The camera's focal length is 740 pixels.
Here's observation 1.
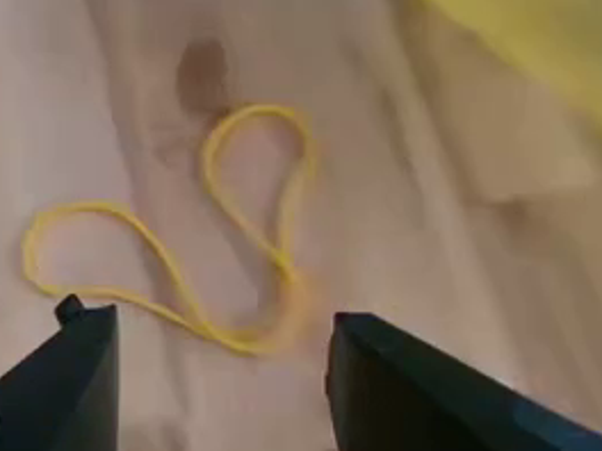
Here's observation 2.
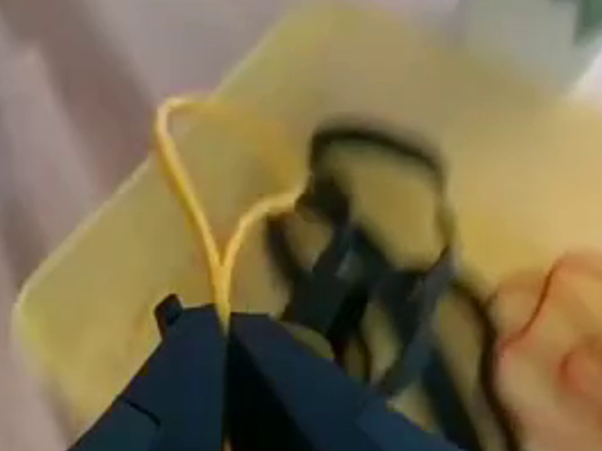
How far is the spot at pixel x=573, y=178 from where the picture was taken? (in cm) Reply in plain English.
The spot at pixel x=573, y=178 appears at a camera distance of 34.7 cm.
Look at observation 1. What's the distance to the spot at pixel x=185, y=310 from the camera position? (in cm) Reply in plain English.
The spot at pixel x=185, y=310 sits 21.2 cm from the camera.
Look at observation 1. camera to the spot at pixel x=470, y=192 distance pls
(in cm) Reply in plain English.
The estimated depth of the spot at pixel x=470, y=192 from the camera is 23.7 cm.
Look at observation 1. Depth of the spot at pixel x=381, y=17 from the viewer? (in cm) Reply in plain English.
Measured from the camera, the spot at pixel x=381, y=17 is 25.6 cm away.
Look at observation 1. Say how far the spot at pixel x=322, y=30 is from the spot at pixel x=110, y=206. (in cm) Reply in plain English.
In the real scene, the spot at pixel x=322, y=30 and the spot at pixel x=110, y=206 are separated by 9.3 cm, point to point.
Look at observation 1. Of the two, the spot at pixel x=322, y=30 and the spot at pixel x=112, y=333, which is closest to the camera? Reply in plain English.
Between the spot at pixel x=112, y=333 and the spot at pixel x=322, y=30, the nearer to the camera turns out to be the spot at pixel x=112, y=333.
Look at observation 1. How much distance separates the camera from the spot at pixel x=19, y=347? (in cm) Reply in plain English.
Judging by eye, the spot at pixel x=19, y=347 is 20.2 cm from the camera.
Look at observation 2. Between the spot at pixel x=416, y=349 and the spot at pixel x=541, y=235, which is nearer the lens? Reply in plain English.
Depth-wise, of the spot at pixel x=541, y=235 and the spot at pixel x=416, y=349, the nearer is the spot at pixel x=416, y=349.
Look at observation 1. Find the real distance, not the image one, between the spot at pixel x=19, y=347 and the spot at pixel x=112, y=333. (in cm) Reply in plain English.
As the crow flies, the spot at pixel x=19, y=347 to the spot at pixel x=112, y=333 is 12.2 cm.
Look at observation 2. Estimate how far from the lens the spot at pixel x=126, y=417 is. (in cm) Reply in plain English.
From the lens, the spot at pixel x=126, y=417 is about 7.0 cm away.
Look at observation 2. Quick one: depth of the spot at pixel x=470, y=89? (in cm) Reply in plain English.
The camera is separated from the spot at pixel x=470, y=89 by 34.9 cm.
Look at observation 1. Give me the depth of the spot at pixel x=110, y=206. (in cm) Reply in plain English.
In camera coordinates, the spot at pixel x=110, y=206 has a depth of 21.9 cm.
